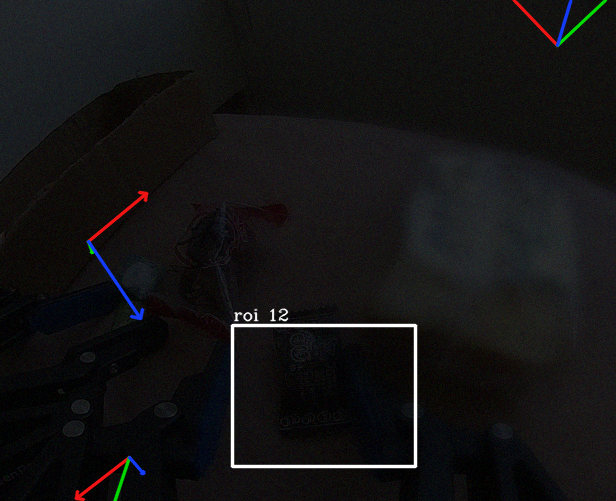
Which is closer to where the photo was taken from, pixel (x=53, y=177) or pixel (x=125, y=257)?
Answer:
Pixel (x=125, y=257)
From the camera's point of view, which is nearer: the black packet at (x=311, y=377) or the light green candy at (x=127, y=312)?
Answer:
The black packet
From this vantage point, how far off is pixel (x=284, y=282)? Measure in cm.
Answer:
14.7 centimeters
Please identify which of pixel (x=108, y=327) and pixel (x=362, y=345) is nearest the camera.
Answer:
Pixel (x=362, y=345)
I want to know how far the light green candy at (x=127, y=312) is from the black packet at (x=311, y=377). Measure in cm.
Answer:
10.2 centimeters
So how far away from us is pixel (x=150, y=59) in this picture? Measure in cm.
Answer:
41.0 centimeters
